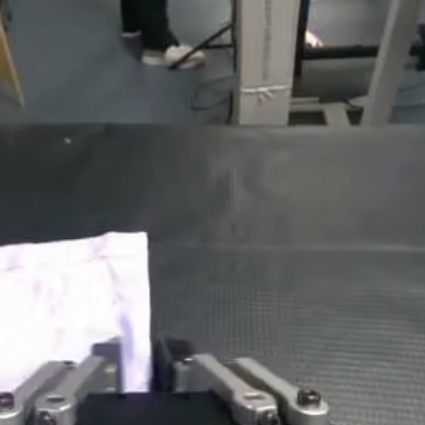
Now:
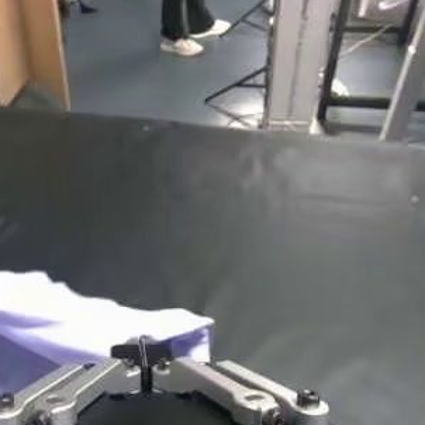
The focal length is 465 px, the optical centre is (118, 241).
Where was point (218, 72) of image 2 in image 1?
[181, 34]
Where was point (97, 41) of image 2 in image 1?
[46, 14]
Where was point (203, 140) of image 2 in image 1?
[149, 153]
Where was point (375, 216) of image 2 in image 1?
out of view
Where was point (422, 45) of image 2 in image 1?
out of view
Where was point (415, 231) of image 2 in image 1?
out of view
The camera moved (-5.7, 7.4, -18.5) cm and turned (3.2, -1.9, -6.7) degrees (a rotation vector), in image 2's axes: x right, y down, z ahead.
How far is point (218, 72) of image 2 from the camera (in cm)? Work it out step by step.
In image 1: (181, 34)
Lens distortion: small
With the camera's turn undone = (181, 34) rotated by (-3.2, 1.9, 6.7) degrees = (217, 73)
Disparity in x = 217 - 218 = -1 px, too small to triangulate
Depth by eye ≈ 265.1 cm
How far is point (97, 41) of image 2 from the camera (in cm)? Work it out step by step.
In image 1: (46, 14)
Lens distortion: small
With the camera's turn undone = (46, 14) rotated by (-3.2, 1.9, 6.7) degrees = (88, 40)
Disparity in x = 88 - 97 = -9 px, too small to triangulate
Depth by eye ≈ 323.8 cm
